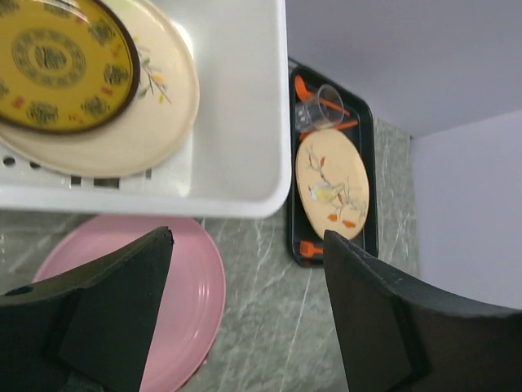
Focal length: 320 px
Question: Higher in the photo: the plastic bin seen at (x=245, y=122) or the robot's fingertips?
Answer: the plastic bin seen at (x=245, y=122)

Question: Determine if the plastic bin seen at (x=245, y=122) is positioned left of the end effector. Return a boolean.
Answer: true

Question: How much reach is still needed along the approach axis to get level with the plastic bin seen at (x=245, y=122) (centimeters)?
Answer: 17.8

